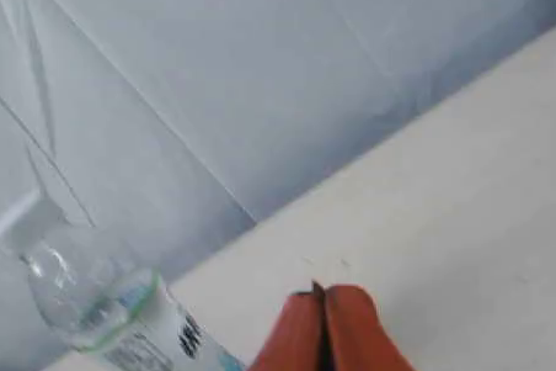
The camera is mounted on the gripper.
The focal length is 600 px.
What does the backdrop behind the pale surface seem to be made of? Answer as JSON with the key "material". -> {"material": "fabric"}
With 5 inches more along my pointing direction, would I still be short of the bottle near (127,332)? Write 1 for yes and 0 for no. -> 1
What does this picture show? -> It shows a clear bottle with a white cap and a printed label on a pale surface, with orange-red gripper fingers at the bottom edge.
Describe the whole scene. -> A tilted, slightly blurry camera view looks across a pale, mostly bare surface toward a greyish-blue sheet with creases. A clear bottle with a white cap stands at the lower left, partly cut off by the frame. The orange-red fingers of a gripper poke in from the bottom edge.
